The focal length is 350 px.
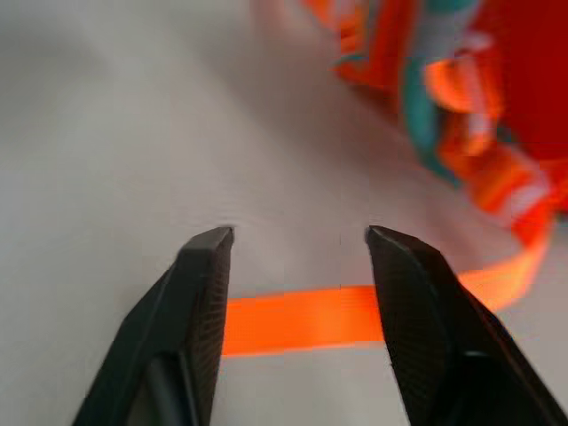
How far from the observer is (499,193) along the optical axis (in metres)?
0.143

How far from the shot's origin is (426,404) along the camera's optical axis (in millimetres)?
65

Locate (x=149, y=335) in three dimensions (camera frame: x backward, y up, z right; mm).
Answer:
(-59, -21, -22)

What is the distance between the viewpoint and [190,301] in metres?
0.063

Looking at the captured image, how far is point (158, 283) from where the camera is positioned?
69 mm

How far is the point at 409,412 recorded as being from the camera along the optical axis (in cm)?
7.1

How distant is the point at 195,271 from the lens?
0.070 metres

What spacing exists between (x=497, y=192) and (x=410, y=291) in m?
0.098

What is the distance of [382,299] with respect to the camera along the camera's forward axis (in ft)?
0.298

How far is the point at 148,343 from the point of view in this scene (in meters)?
0.058

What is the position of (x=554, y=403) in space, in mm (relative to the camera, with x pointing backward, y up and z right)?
(-56, -31, 44)

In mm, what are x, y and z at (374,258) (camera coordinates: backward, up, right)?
(-98, -13, 27)

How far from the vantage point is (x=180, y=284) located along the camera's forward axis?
0.067m
